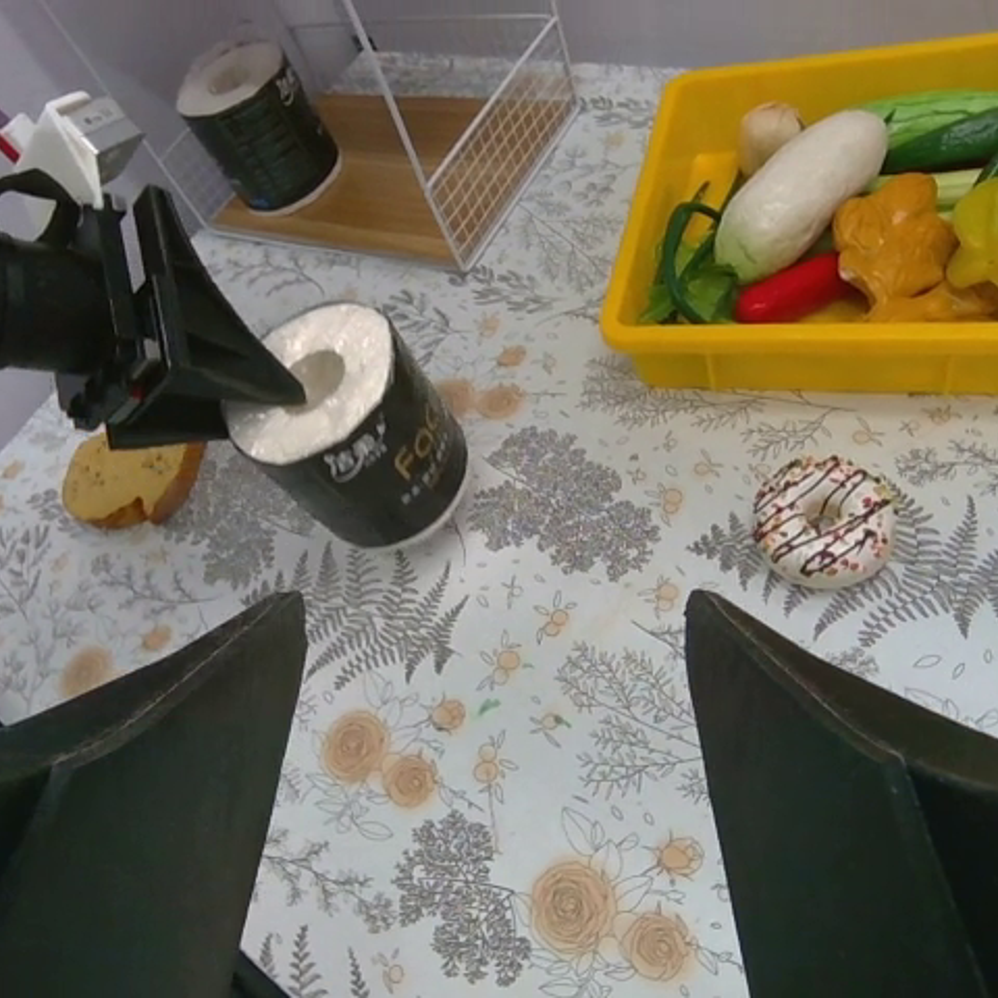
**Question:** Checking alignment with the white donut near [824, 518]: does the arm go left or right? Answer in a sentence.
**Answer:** I'd say right.

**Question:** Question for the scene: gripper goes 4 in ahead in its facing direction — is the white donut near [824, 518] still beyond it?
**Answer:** yes

